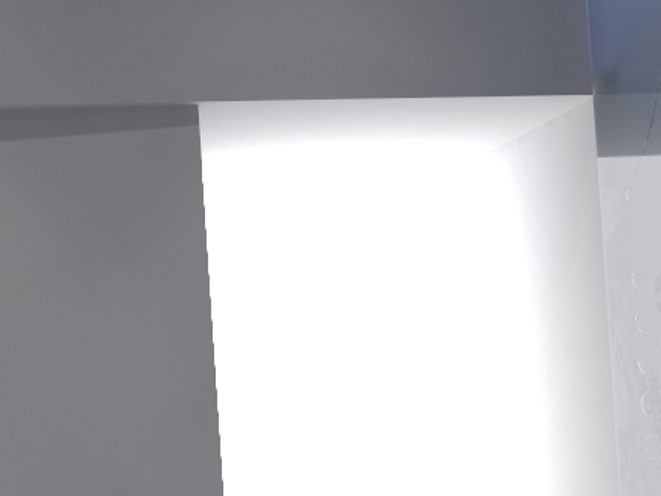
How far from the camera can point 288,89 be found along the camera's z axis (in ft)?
10.2

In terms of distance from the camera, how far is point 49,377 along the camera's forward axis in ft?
9.83

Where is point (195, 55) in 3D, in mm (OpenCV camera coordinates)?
(-300, -426, 3085)

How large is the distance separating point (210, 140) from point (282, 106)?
0.47 m

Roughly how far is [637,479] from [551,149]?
97 centimetres

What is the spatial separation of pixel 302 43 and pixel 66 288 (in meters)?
0.77

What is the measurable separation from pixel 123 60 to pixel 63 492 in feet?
3.14

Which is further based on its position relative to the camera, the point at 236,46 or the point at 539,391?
the point at 539,391

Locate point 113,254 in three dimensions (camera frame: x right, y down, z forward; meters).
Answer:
(-0.48, 0.02, 3.04)

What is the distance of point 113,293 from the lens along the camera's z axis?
3037mm

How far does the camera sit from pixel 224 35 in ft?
10.2

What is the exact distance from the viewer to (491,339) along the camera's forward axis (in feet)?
13.9

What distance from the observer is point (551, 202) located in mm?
3636

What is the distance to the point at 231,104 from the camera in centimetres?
314

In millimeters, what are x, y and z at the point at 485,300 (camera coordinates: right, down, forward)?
(492, 167, 4278)

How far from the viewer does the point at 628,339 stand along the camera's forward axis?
10.2ft

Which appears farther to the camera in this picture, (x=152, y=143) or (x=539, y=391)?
(x=539, y=391)

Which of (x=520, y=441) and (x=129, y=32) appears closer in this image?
(x=129, y=32)

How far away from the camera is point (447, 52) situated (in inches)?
126

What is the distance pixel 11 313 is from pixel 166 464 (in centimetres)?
47

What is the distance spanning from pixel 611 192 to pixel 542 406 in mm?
847
